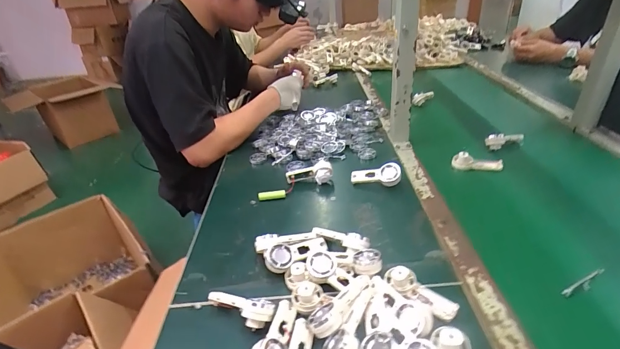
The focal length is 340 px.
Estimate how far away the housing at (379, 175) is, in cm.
67.0
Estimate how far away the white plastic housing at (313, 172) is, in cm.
69.1
